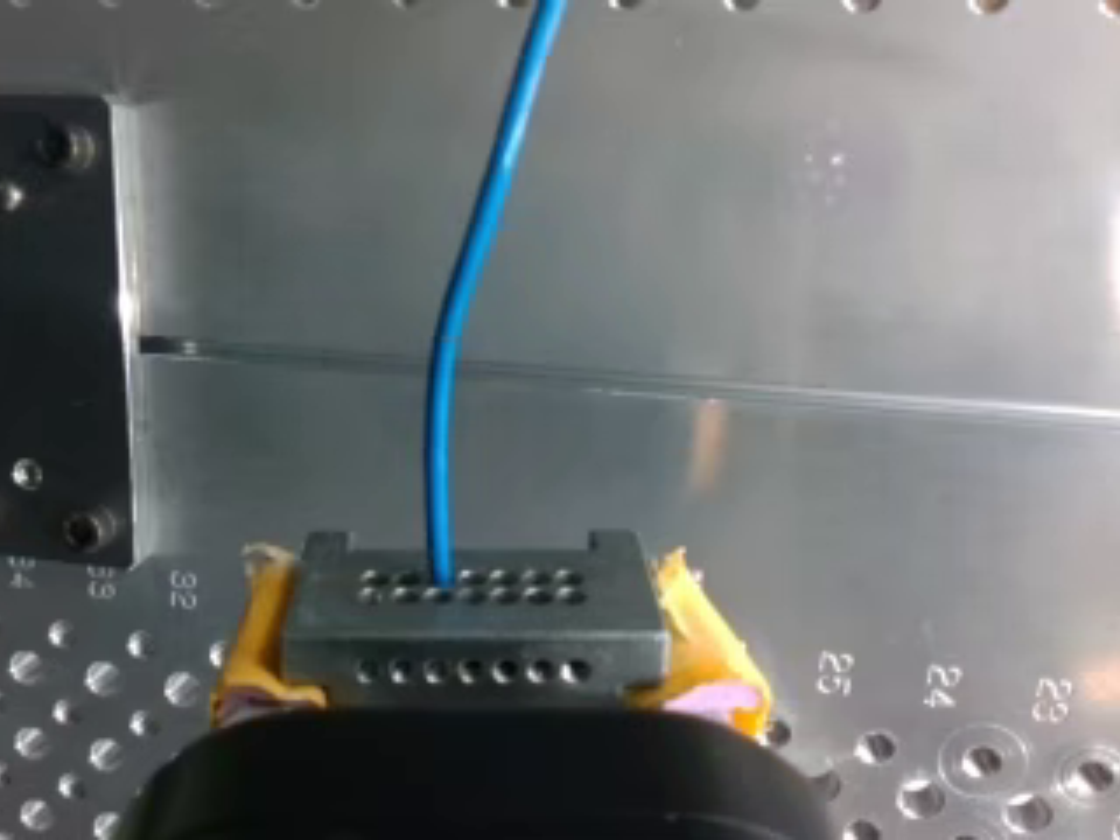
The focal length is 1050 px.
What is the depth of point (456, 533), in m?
0.22
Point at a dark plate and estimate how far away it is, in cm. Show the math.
Pixel: (22, 323)
Opposite edges: (3, 96), (35, 554)
Size in the image = sqrt((35 - 3)^2 + (554 - 96)^2) = 459 px
Real size: about 9.7 cm
Depth = focal length * real size / size in the image = 1050 * 9.7 / 459 = 22.2 cm
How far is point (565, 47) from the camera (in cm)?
19.1
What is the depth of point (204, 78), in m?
0.21
